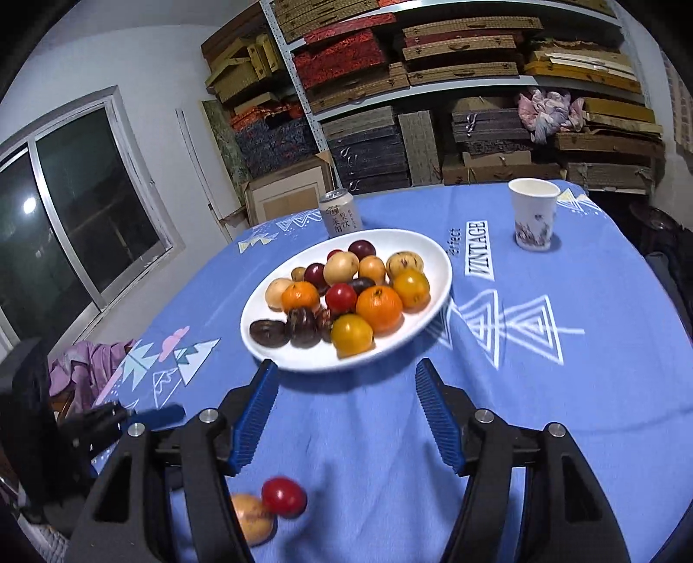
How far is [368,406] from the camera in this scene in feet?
0.692

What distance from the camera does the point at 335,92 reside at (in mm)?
1056

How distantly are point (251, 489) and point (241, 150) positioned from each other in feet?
6.204

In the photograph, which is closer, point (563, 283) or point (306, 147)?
point (563, 283)

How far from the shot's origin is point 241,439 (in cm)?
7.0

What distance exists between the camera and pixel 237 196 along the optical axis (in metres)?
1.590

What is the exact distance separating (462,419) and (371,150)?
4.674ft

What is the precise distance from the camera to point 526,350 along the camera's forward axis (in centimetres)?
19.3

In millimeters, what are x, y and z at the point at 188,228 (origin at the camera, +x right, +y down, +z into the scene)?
(-923, -390, 1319)

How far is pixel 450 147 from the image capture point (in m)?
1.179

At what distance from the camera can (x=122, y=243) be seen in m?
1.041

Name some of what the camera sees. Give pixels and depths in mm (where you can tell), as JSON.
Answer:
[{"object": "plate", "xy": [438, 256], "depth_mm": 300}, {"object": "can", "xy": [341, 212], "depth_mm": 438}, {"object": "red fruit", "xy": [284, 497], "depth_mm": 141}, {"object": "tan fruit", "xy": [251, 518]}, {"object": "cup", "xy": [533, 215], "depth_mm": 261}]

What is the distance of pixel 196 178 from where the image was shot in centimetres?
130.7

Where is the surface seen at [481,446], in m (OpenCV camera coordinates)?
(0.041, 0.046, 0.065)

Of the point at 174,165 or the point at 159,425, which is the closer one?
the point at 159,425

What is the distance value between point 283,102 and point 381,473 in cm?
211.7

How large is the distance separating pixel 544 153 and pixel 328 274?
1.308 metres
